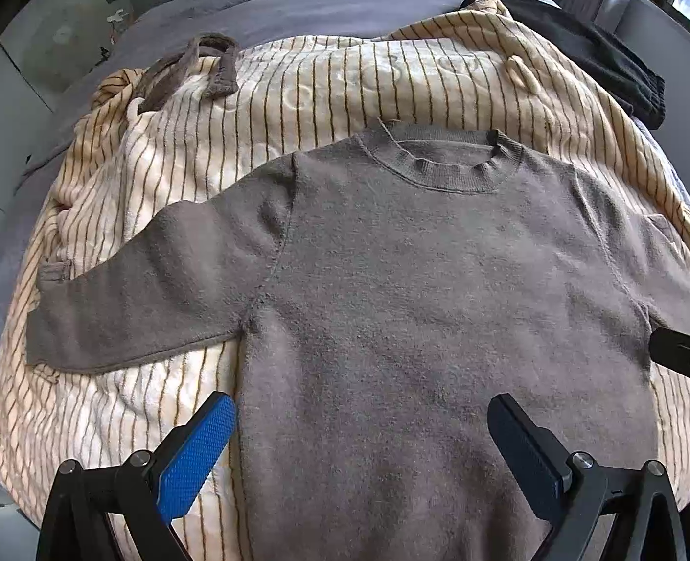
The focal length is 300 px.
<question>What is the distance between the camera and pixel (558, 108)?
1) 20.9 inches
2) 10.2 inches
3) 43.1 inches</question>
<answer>2</answer>
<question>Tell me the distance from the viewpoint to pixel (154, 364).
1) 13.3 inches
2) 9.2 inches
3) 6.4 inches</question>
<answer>2</answer>
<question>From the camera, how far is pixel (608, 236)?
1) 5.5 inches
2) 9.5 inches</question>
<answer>2</answer>
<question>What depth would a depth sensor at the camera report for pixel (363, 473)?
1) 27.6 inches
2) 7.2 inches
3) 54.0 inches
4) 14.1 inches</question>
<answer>2</answer>
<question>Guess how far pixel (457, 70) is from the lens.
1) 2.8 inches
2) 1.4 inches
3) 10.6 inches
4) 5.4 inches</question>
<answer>3</answer>
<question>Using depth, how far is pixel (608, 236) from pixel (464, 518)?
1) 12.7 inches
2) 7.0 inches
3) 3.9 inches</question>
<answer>1</answer>
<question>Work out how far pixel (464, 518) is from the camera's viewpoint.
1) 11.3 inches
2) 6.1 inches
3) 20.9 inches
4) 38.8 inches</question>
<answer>2</answer>
